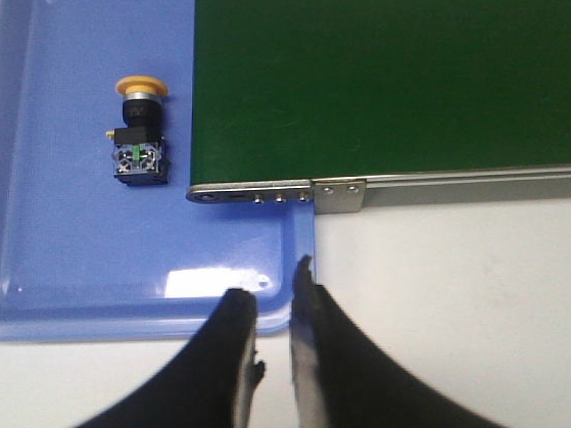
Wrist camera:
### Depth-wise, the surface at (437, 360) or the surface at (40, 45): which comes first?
Closer: the surface at (437, 360)

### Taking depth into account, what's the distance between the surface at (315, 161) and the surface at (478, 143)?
That's roughly 0.098 m.

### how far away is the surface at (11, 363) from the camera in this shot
About 0.355 m.

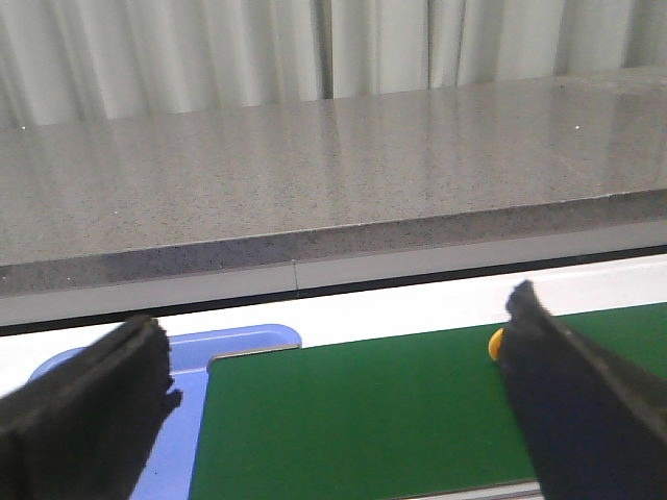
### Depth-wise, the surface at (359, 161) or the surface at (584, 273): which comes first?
Closer: the surface at (584, 273)

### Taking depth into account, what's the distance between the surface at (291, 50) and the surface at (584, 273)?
That's roughly 0.785 m.

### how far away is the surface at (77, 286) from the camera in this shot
About 0.597 m.

